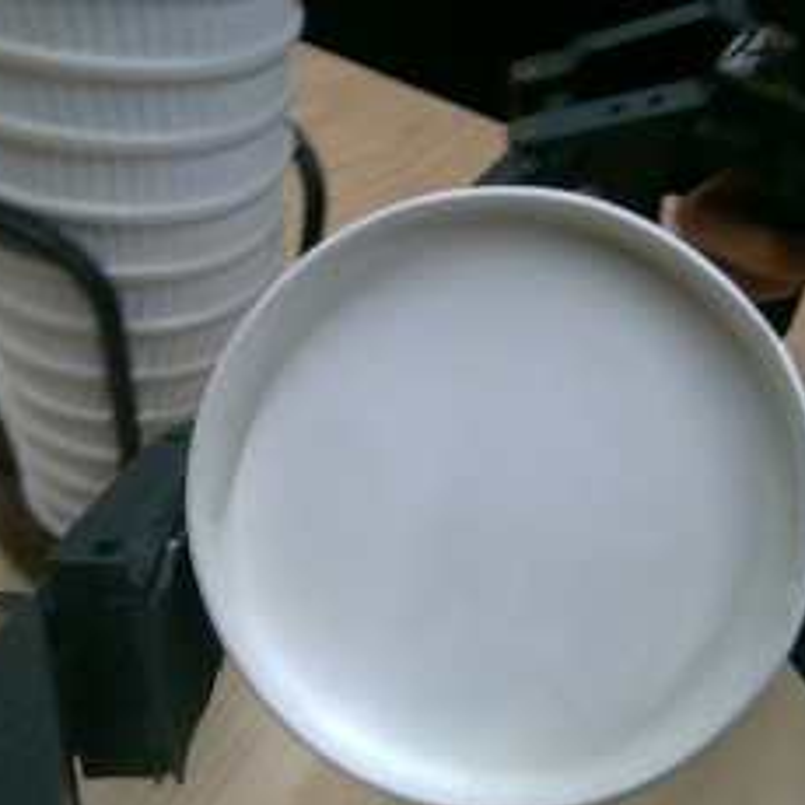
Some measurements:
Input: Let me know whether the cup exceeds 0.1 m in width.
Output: no
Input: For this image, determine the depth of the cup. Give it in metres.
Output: around 0.073 m
